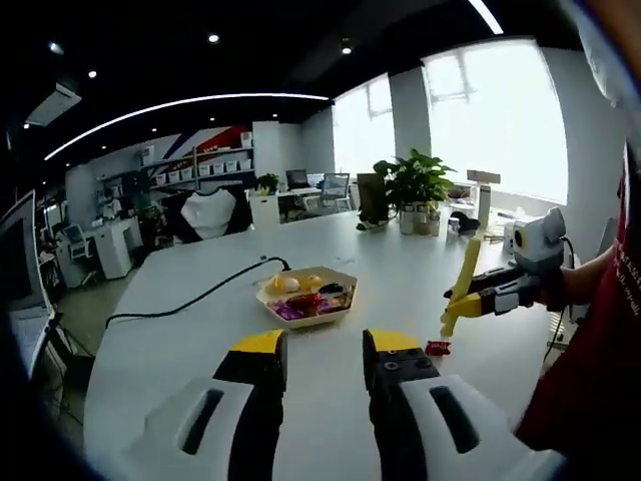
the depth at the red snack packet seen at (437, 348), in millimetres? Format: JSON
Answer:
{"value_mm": 257}
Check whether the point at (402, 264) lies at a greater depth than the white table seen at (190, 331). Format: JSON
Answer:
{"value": true}
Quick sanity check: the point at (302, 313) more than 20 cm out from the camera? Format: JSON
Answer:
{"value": true}
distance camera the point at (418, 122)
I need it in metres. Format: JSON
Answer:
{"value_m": 2.265}
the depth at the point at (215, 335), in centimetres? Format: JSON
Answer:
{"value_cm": 32.3}
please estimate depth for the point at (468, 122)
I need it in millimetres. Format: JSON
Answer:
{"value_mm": 1735}
